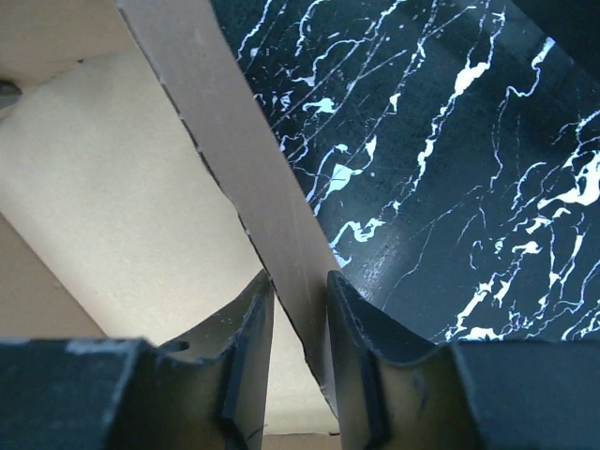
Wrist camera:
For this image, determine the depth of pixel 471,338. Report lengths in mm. 301
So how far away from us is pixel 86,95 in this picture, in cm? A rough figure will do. 18
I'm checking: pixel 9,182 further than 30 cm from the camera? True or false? false
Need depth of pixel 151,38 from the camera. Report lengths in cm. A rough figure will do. 9
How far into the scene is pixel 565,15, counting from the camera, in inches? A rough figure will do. 10
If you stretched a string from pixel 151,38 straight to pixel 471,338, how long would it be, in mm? 308
